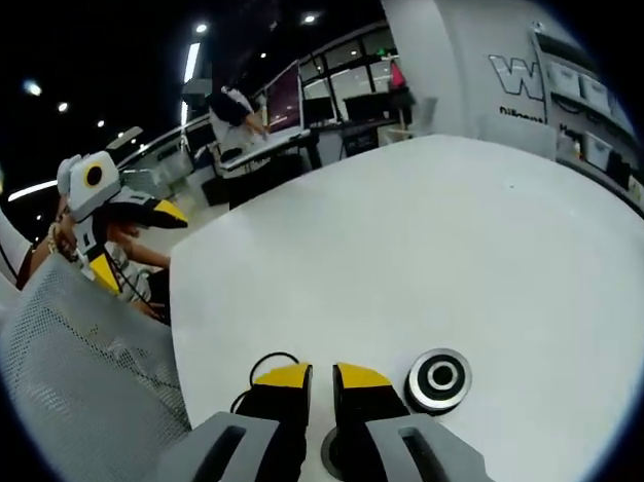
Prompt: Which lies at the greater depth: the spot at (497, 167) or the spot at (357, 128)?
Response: The spot at (357, 128)

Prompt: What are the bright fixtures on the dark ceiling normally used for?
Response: They are used to light the room.

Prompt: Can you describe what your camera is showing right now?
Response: My gripper is over a white table with a round black-and-silver object on it, in a room where another gripper is visible on the left and a person stands at a desk in the background.

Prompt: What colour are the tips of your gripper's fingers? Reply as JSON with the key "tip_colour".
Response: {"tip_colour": "yellow"}

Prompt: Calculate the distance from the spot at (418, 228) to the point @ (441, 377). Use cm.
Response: Approximately 20 cm

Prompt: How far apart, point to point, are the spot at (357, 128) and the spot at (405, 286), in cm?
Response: Approximately 215 cm

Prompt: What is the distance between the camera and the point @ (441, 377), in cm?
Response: Approximately 10 cm

